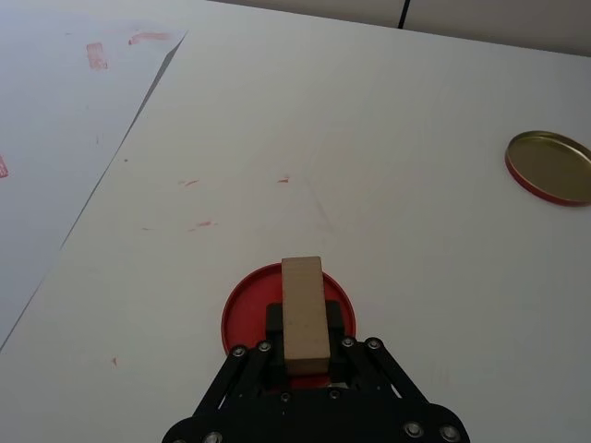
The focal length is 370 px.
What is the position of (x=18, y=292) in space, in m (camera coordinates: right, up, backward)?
(-0.172, -0.044, -0.225)

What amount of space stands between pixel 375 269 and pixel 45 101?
30.3cm

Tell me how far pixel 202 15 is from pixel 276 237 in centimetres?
28.5

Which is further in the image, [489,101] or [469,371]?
[489,101]

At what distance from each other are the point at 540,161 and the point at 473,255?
0.119m

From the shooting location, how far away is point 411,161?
11.62 inches

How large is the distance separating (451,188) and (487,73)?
0.166 m

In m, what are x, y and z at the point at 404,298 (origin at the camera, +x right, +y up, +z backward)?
(0.073, -0.051, -0.240)

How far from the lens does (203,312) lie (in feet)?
0.745

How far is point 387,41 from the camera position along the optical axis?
15.24 inches

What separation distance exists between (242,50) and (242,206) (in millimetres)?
186

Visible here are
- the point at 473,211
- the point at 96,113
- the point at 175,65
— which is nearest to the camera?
the point at 473,211

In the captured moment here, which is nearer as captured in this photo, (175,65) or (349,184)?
(349,184)

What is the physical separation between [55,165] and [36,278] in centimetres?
9.1

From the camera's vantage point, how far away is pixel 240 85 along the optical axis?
13.01 inches

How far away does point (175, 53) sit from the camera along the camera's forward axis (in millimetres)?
349

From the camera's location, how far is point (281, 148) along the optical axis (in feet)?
0.964

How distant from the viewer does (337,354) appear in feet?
0.491

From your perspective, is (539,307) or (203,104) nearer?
(539,307)

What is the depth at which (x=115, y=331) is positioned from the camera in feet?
0.713

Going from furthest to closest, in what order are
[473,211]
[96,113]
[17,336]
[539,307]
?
[96,113]
[473,211]
[539,307]
[17,336]

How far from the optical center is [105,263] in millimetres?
238

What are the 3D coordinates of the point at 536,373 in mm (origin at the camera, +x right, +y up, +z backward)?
(149, -93, -221)
